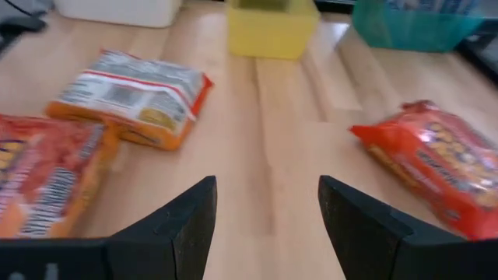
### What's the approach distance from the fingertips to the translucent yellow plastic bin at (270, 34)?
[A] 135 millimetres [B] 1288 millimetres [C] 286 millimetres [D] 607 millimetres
[C]

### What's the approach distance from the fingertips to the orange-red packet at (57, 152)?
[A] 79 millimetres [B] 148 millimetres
[A]

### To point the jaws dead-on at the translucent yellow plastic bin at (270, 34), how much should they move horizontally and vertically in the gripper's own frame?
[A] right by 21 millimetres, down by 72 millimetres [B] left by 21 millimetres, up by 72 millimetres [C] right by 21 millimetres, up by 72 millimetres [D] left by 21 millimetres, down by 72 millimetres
[C]

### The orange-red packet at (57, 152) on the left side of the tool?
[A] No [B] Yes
[B]

